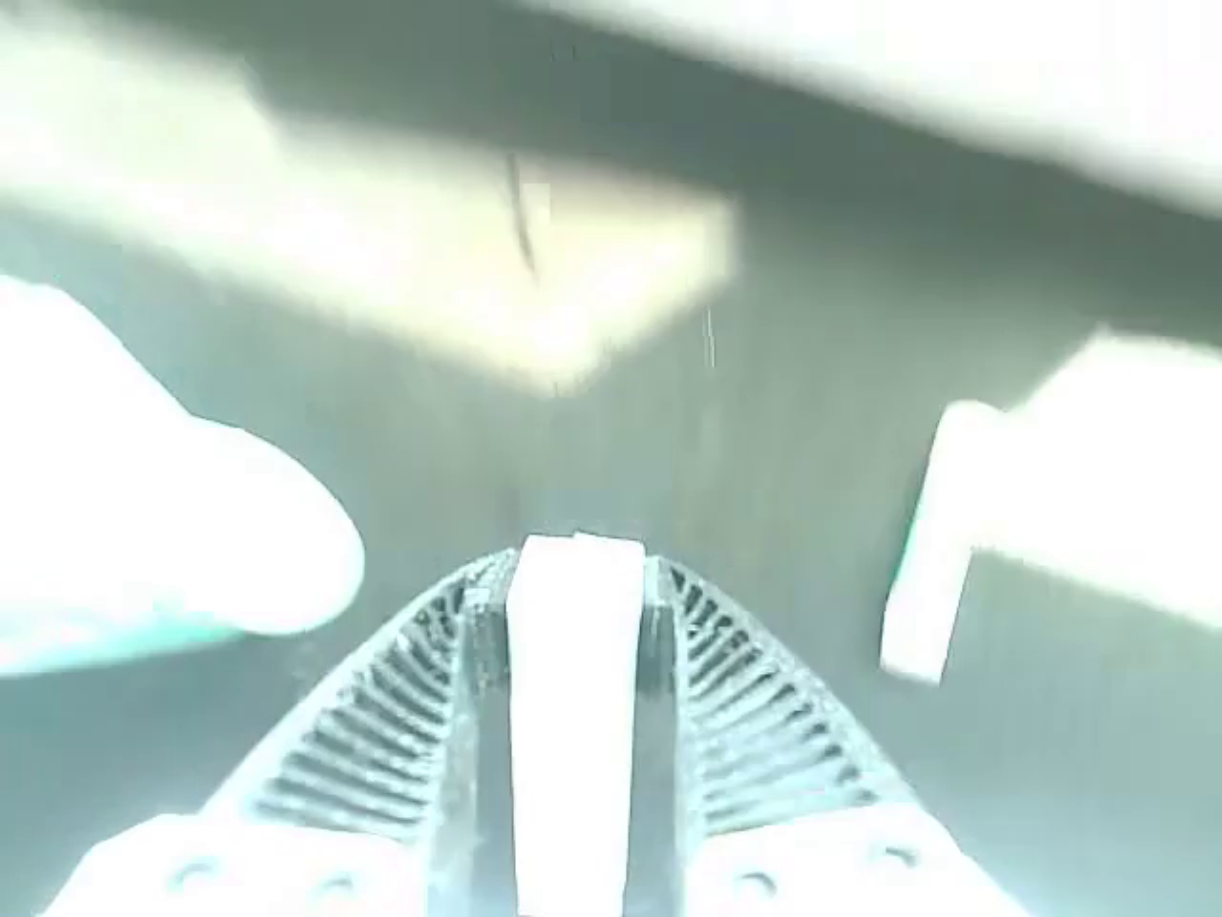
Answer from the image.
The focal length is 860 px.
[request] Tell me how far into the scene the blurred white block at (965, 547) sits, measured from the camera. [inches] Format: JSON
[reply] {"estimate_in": 12.0}
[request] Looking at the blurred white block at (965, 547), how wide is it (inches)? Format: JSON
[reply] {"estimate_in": 0.9}
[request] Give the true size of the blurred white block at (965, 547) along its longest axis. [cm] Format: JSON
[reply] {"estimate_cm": 10.4}
